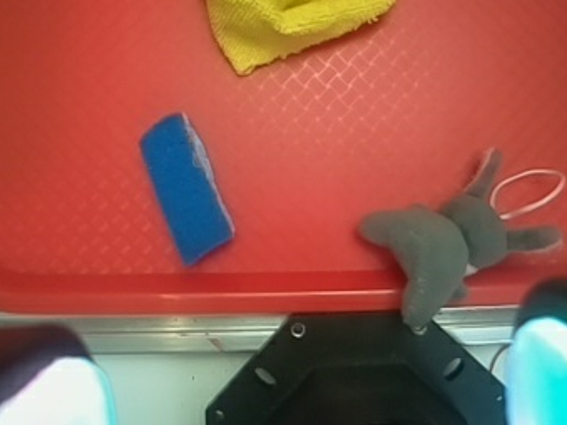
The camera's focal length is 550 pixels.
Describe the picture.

A blue sponge, a yellow cloth and a grey plush toy with a string loop are on a red tray, with parts of a gripper visible at the bottom.

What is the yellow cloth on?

The yellow cloth is on the red textured tray.

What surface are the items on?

A red textured tray

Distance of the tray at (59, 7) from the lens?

Approximately 29.4 cm.

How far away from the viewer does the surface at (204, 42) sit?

Approximately 29.1 cm.

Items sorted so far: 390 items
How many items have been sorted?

390 items have been sorted so far.

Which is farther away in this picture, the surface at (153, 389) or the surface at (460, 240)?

The surface at (153, 389).

